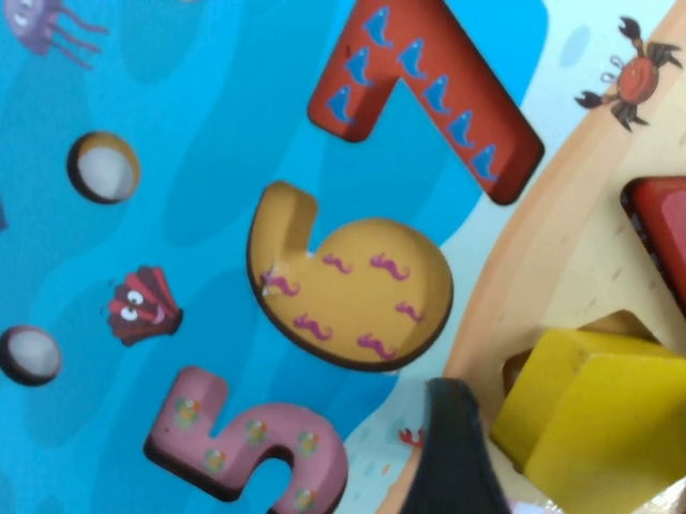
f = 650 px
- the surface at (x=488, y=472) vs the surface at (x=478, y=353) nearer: the surface at (x=488, y=472)
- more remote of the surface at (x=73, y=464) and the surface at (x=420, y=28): the surface at (x=73, y=464)
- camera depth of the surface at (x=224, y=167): 0.106 m
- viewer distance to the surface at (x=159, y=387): 0.117 m
